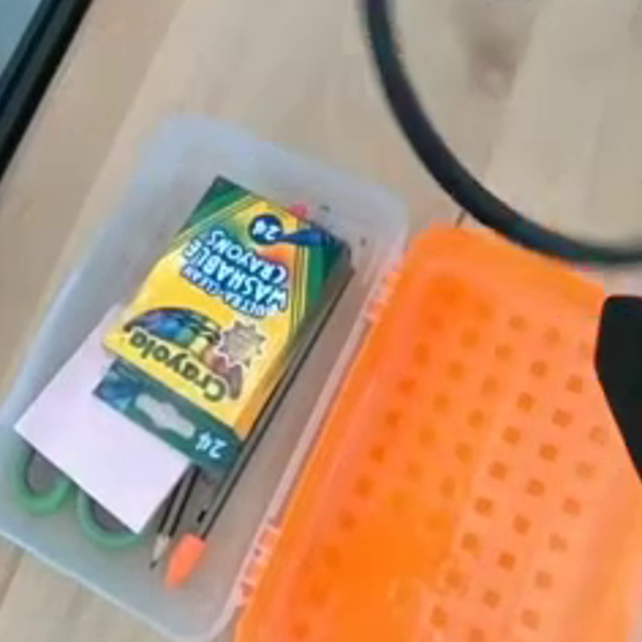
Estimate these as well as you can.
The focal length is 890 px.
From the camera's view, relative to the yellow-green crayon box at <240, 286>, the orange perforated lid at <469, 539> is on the right.
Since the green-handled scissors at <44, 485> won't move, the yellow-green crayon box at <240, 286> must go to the left in the image to meet it.
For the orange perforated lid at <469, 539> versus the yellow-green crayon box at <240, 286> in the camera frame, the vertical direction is down.
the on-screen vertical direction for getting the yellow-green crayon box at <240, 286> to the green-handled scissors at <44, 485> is down
